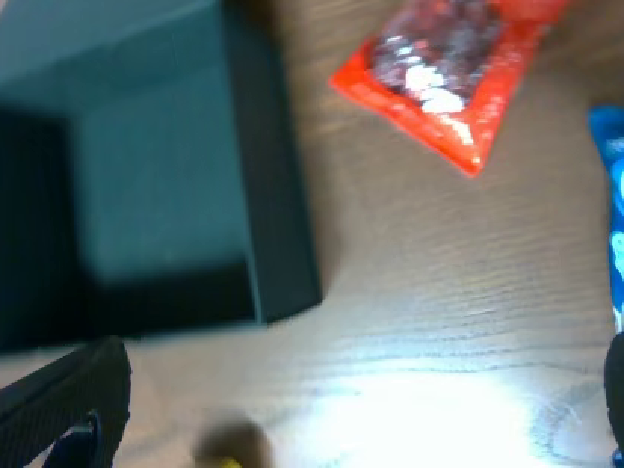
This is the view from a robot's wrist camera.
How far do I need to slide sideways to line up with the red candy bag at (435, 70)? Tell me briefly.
4.3 cm to the right or so.
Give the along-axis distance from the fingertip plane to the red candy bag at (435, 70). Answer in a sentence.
I'd say 21.6 cm.
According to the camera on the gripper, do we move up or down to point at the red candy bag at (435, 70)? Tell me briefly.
Up, in the image.
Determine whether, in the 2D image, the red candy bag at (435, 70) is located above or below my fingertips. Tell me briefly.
The red candy bag at (435, 70) appears above the fingertips in the 2D image.
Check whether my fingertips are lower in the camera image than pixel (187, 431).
No.
